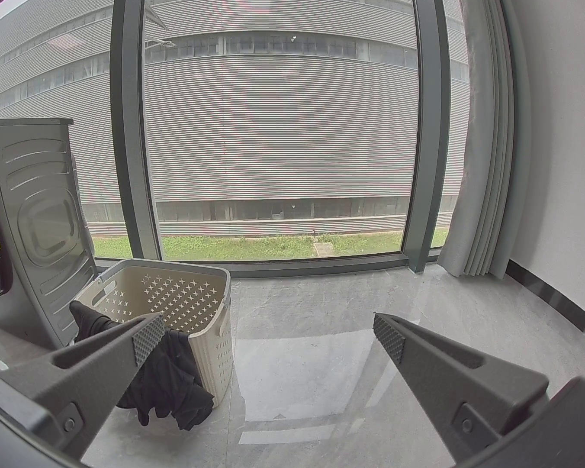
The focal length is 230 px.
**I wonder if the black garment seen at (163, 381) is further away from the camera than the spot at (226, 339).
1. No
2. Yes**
1. No

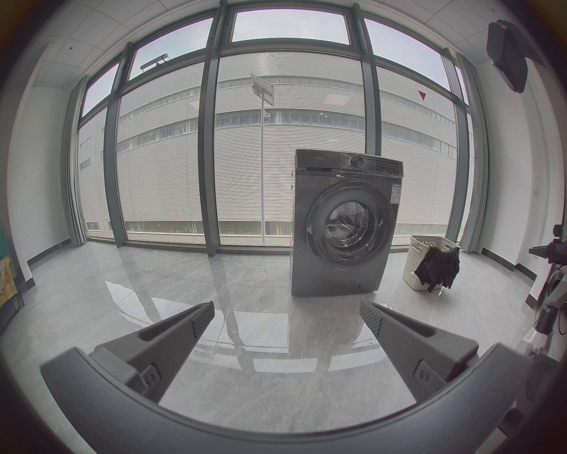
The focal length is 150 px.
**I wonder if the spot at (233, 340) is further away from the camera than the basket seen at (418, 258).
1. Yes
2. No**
2. No

